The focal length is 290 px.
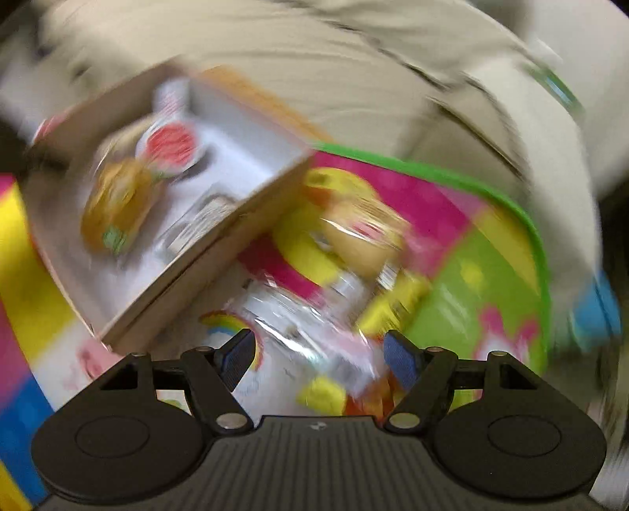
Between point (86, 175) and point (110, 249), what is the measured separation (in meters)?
0.101

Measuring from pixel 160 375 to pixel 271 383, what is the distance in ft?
0.378

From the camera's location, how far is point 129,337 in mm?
147

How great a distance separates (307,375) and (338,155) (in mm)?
212

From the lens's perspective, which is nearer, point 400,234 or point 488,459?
point 488,459

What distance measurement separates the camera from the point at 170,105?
0.739 ft

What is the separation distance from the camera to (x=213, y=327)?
0.622 feet

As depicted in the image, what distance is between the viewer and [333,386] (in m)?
0.179

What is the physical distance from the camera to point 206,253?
174mm

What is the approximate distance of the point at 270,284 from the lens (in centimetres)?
21.1

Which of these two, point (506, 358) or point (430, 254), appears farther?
point (430, 254)

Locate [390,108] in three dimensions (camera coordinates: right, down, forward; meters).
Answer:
(0.145, -0.337, 0.528)

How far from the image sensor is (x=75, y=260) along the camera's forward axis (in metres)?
0.177

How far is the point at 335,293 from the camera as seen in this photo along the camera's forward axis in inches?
8.36

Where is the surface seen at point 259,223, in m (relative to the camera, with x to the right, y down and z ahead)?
(-0.045, -0.035, 0.210)

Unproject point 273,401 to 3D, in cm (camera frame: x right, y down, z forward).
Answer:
(-3.1, 8.5, 17.8)

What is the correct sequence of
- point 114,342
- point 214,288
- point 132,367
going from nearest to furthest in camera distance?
point 132,367 → point 114,342 → point 214,288

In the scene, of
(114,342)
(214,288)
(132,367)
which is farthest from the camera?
(214,288)

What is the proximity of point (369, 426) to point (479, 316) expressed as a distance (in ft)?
0.733

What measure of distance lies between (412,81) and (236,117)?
0.630 metres

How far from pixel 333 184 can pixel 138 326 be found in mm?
199

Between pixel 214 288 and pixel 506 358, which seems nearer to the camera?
pixel 506 358

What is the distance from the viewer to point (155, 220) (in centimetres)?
20.5
